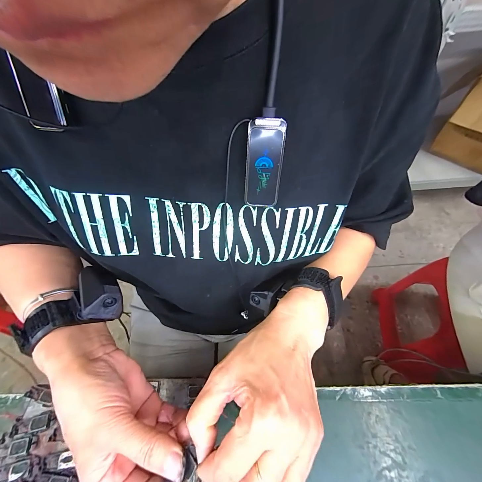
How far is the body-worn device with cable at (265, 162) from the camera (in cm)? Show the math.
Opposite edges: (268, 117), (259, 206)
Physical span ~ 6.8 cm
Span in pixels = sqrt((268 - 259)**2 + (206 - 117)**2) = 89 px
Focal length ~ 230 px
Depth = focal length * physical span / span in pixels = 230 * 6.8 / 89 = 17.6 cm
